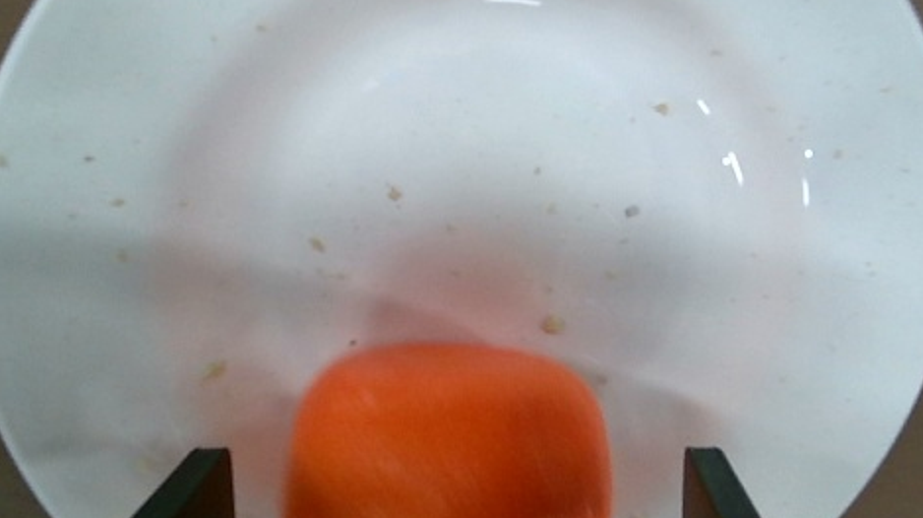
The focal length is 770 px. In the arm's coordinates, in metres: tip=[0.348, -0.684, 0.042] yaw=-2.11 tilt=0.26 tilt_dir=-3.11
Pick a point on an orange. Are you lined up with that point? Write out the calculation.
Orange: pixel (447, 487)
Where the gripper would land: (460, 464)
Error right in the image ≈ -0.003 m
Error up in the image ≈ 0.007 m (as if seen from straight overhead; perspective puts the point's pixel below the landing spot)
Image right, in the arm's axes = (cos(yaw), sin(yaw)) = (cos(-2.11), sin(-2.11)) = (-0.513, -0.858)
Image up, in the arm's axes = (-sin(yaw), cos(yaw)) = (0.858, -0.513)
Move = error right × image right + error up × image up = -0.003 × (-0.513, -0.858) + 0.007 × (0.858, -0.513) = (0.008, -0.001) m
New position = tip + move = (0.348, -0.684) + (0.008, -0.001) = (0.356, -0.685) m
Distance to move = √(0.008² + (-0.001)²) = 0.008 m
Lined up (within 0.02 m)? 0.008 < 0.02, so yes
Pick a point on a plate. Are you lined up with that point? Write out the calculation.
Plate: pixel (463, 89)
Where the gripper would land: (460, 464)
Error right in the image ≈ 0.007 m
Error up in the image ≈ 0.074 m
Image right, in the arm's axes = (cos(yaw), sin(yaw)) = (cos(-2.11), sin(-2.11)) = (-0.513, -0.858)
Image up, in the arm's axes = (-sin(yaw), cos(yaw)) = (0.858, -0.513)
Move = error right × image right + error up × image up = 0.007 × (-0.513, -0.858) + 0.074 × (0.858, -0.513) = (0.060, -0.044) m
New position = tip + move = (0.348, -0.684) + (0.060, -0.044) = (0.408, -0.728) m
Distance to move = √(0.060² + (-0.044)²) = 0.074 m
Lined up (within 0.02 m)? 0.074 ≥ 0.02, so no
